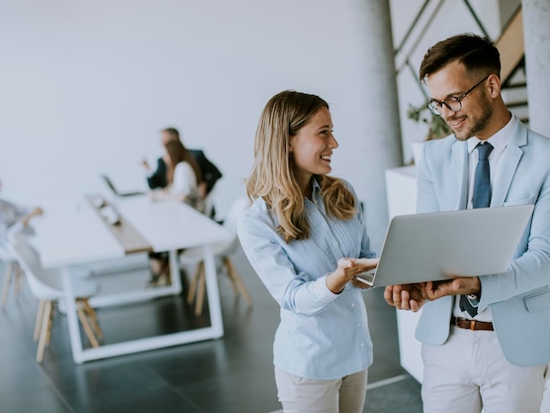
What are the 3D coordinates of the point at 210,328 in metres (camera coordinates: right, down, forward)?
(-0.49, 0.92, 5.67)

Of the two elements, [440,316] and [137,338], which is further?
[137,338]

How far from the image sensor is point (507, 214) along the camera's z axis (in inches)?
72.1

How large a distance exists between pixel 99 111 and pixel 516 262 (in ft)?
27.8

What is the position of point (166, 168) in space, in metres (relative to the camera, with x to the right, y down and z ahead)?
(-1.15, -0.40, 7.99)

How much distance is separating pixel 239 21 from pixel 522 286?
341 inches

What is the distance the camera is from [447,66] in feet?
6.62

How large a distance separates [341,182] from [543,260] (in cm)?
69

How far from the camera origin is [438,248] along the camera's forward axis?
1.86 metres

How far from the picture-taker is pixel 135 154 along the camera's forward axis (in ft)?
32.7

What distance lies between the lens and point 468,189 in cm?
215

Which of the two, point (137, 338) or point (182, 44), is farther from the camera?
point (182, 44)

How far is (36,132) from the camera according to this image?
31.6 ft

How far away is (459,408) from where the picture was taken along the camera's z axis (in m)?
2.16

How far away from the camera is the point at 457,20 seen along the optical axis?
31.5ft

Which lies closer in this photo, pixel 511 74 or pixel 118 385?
pixel 118 385

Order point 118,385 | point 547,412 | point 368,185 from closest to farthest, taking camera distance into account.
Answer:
1. point 547,412
2. point 118,385
3. point 368,185

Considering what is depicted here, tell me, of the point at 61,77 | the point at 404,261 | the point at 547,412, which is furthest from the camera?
the point at 61,77

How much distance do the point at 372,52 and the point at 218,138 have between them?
343 cm

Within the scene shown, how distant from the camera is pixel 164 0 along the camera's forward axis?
32.2ft

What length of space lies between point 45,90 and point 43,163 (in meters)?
0.94

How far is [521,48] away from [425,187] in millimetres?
5314

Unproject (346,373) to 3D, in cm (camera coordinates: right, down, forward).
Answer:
(22, 50, 227)
